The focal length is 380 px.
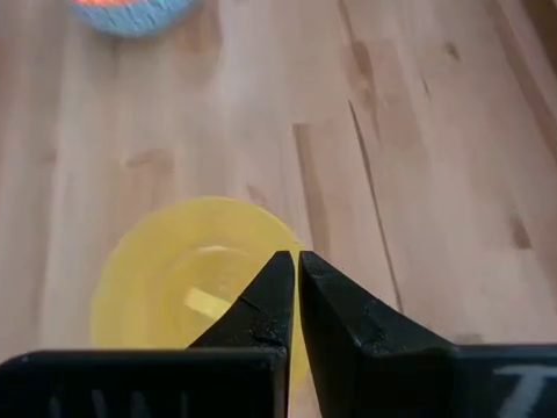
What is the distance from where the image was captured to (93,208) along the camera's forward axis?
258 mm

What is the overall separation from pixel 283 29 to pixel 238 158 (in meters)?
0.118

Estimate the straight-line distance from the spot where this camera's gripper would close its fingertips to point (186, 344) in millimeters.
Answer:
142

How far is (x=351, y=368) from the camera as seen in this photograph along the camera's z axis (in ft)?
0.215

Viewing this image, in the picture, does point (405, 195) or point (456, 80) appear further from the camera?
point (456, 80)

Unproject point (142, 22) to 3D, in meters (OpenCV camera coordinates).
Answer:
(-0.098, -0.134, 0.270)

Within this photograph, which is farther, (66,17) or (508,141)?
(66,17)

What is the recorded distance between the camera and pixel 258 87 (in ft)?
0.933

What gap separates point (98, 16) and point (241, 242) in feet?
0.618

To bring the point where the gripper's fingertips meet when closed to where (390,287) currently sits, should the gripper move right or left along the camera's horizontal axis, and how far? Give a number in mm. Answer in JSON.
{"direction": "right", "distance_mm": 59}

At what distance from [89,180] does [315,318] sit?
9.22 inches

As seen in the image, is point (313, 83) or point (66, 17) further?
point (66, 17)

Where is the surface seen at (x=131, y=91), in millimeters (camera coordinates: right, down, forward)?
(-114, -91, 291)

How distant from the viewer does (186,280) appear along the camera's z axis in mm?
235

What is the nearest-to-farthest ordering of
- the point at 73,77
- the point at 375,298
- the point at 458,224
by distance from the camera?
the point at 375,298 → the point at 458,224 → the point at 73,77

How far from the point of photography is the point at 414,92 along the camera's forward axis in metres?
0.274

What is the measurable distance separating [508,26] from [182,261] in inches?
11.53

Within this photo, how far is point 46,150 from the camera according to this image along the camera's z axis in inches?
10.93

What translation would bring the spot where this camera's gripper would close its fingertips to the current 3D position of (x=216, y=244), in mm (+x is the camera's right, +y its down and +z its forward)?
(-46, 3, 128)

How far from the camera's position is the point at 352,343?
0.210ft

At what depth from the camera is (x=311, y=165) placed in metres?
0.259

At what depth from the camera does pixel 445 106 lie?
0.880 ft

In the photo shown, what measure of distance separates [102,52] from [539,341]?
0.364 m

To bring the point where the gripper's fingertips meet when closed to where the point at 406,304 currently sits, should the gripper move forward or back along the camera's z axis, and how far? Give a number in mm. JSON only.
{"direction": "forward", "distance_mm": 113}

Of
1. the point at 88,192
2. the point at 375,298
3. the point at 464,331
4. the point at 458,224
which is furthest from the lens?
the point at 88,192

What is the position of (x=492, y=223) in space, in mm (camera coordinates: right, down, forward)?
(131, 9, 236)

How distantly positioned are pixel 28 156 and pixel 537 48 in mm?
383
